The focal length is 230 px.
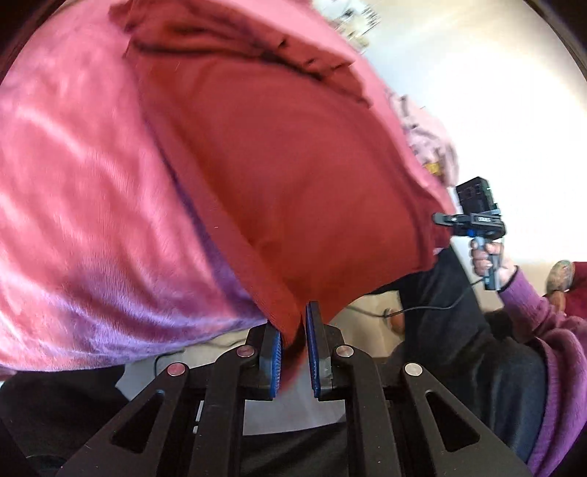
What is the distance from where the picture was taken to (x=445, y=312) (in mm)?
339

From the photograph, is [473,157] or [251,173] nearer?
[251,173]

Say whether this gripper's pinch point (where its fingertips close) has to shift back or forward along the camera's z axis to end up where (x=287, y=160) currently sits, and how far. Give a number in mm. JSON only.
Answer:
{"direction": "forward", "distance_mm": 43}

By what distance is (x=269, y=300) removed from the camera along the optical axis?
9.6cm

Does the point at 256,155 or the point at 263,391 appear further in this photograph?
the point at 256,155

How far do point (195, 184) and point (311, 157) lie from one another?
0.118m

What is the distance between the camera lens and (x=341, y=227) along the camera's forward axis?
0.608 ft

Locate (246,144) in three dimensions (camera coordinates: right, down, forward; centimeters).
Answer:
(-3.5, -7.9, 15.6)

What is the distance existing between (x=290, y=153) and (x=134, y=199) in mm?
128

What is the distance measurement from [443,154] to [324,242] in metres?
0.691

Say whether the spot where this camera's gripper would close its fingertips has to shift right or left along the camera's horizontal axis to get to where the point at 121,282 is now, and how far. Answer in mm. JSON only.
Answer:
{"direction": "left", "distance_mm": 76}

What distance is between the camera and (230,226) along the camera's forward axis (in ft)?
0.333

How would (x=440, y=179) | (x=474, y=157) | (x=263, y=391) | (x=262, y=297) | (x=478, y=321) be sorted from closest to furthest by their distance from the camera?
(x=263, y=391), (x=262, y=297), (x=478, y=321), (x=440, y=179), (x=474, y=157)

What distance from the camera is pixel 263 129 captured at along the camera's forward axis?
16.7cm

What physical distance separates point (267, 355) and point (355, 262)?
5.24 inches

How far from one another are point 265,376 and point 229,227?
6.6cm

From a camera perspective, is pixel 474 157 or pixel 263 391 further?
pixel 474 157

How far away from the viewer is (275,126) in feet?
0.574

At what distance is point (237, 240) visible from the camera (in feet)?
0.331

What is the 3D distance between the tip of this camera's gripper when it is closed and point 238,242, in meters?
0.054

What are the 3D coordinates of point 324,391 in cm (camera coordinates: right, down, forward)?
(1.0, 4.6, 6.1)

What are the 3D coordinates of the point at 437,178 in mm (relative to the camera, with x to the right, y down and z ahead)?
(479, -233, 612)

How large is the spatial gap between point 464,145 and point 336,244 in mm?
1660

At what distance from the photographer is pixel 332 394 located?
6.2cm

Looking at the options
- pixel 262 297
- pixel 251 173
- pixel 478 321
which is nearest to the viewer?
pixel 262 297

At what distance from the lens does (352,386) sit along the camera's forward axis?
58 millimetres

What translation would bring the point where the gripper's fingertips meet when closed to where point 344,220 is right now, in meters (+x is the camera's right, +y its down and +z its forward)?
(0.044, -0.059, 0.059)
